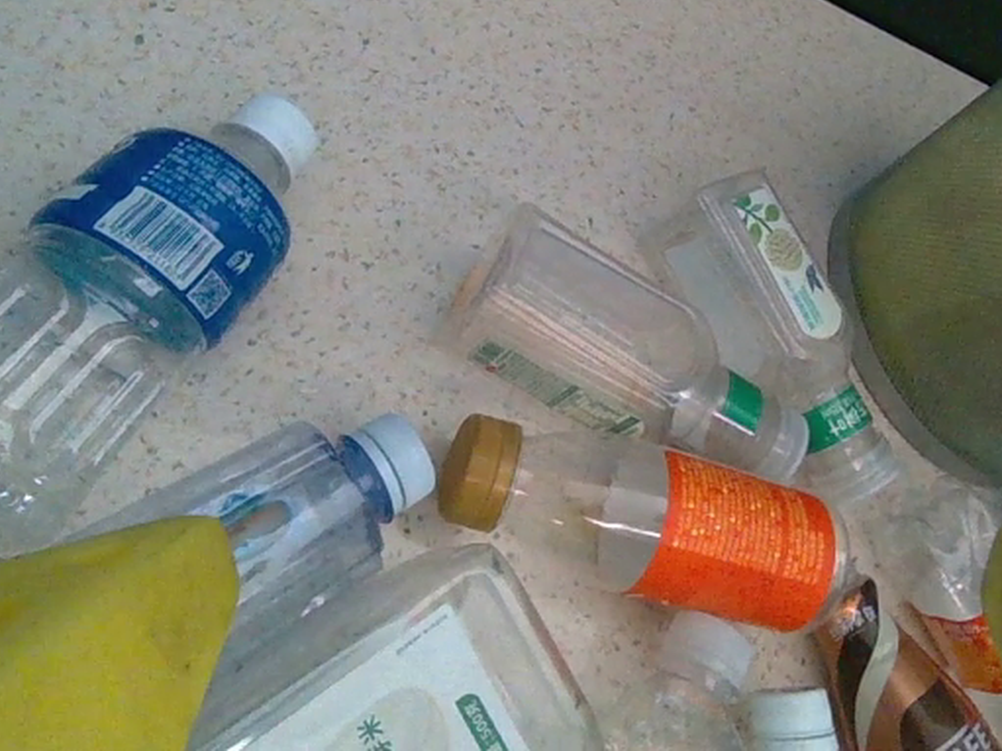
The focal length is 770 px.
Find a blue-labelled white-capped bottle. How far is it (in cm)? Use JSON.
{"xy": [140, 261], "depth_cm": 21.7}
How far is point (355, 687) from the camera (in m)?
0.208
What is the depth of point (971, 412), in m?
0.396
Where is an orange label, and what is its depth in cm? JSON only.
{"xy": [746, 550], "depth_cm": 28.0}
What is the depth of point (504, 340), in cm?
28.8
